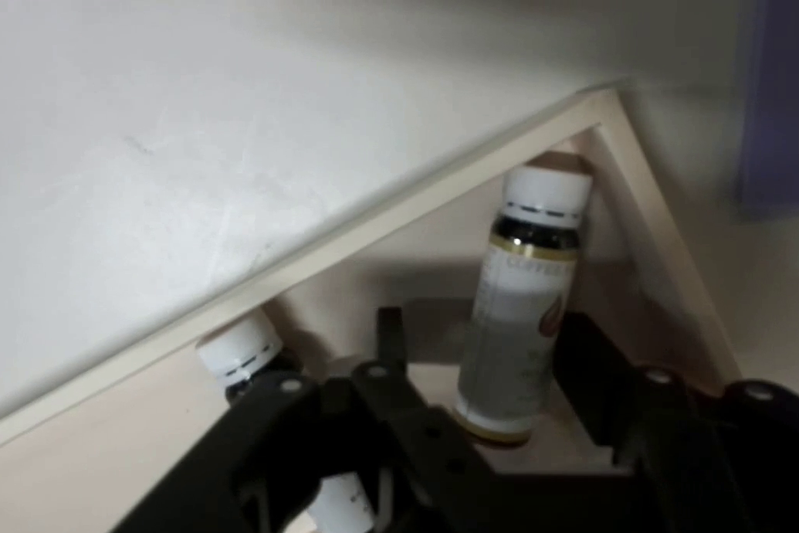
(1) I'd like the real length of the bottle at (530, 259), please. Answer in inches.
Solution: 3.2 in
